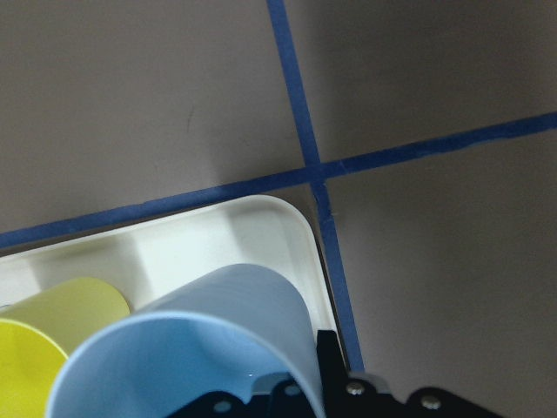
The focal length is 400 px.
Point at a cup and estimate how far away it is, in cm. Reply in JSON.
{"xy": [151, 347], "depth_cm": 16.2}
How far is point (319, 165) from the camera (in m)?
0.258
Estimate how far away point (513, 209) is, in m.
0.257
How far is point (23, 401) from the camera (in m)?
0.216
